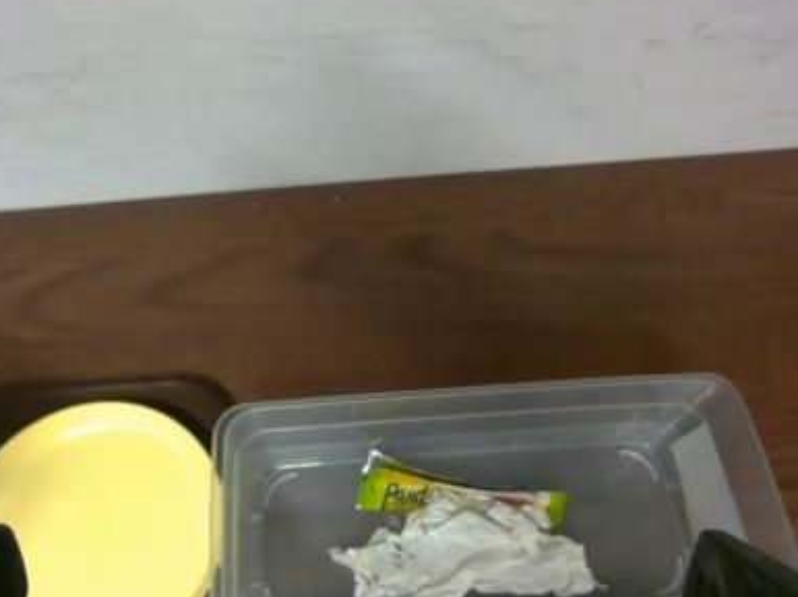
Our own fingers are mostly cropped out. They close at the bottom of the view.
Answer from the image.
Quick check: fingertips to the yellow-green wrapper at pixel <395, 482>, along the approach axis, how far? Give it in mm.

313 mm in the pointing direction.

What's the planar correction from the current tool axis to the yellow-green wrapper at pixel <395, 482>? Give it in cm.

Move 3.3 cm to the right and 21.1 cm down.

